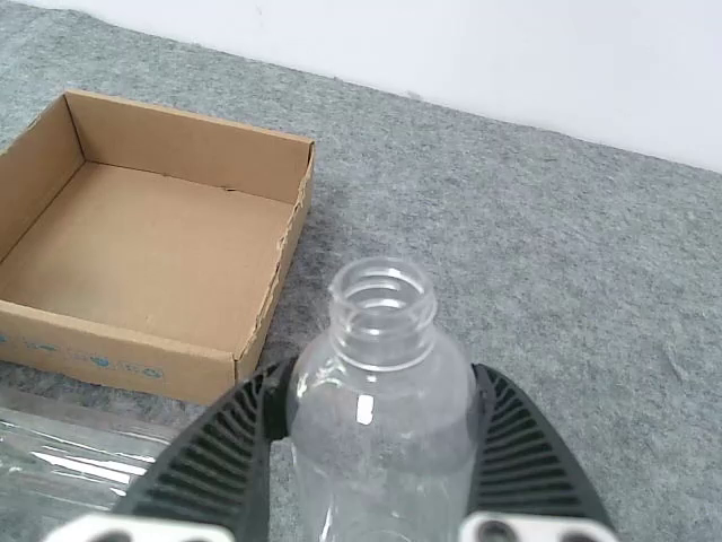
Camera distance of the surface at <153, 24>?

497 mm

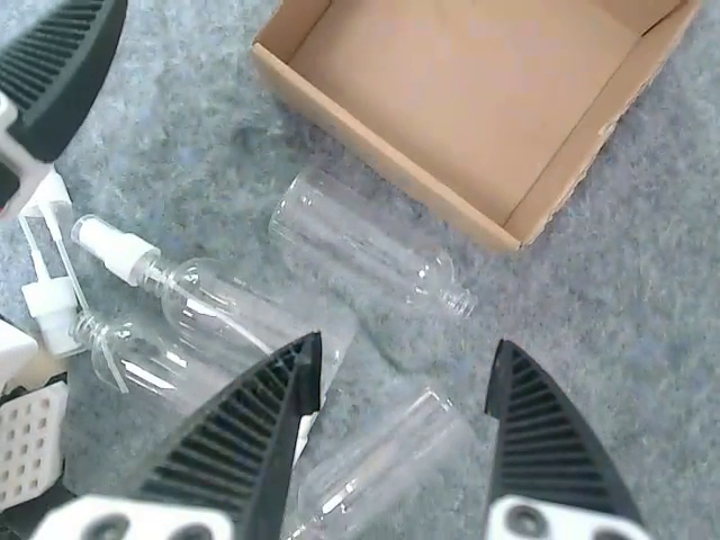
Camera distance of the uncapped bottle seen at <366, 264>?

284 mm

